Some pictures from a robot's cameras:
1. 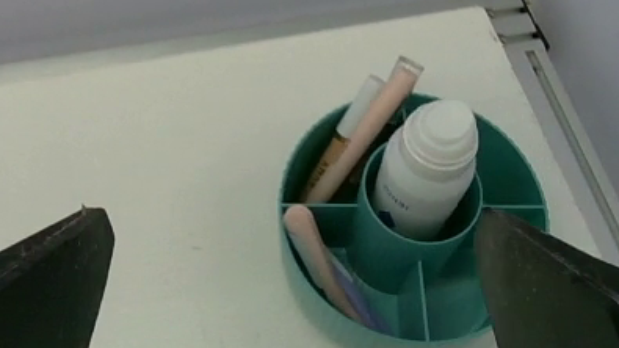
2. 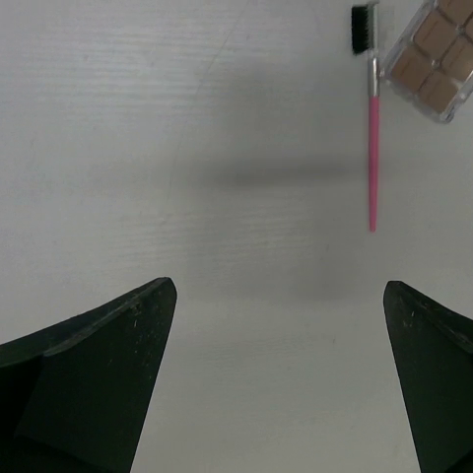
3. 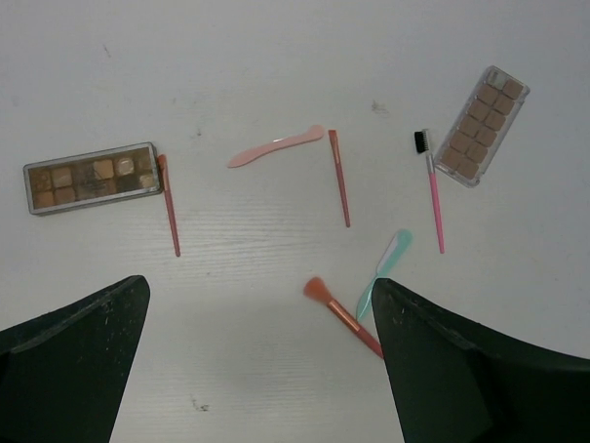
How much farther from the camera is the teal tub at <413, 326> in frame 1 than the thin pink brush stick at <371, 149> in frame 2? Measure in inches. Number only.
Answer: 4.0
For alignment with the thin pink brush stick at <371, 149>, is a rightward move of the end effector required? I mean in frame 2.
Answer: yes
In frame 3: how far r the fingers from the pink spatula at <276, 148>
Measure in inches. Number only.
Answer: 10.5
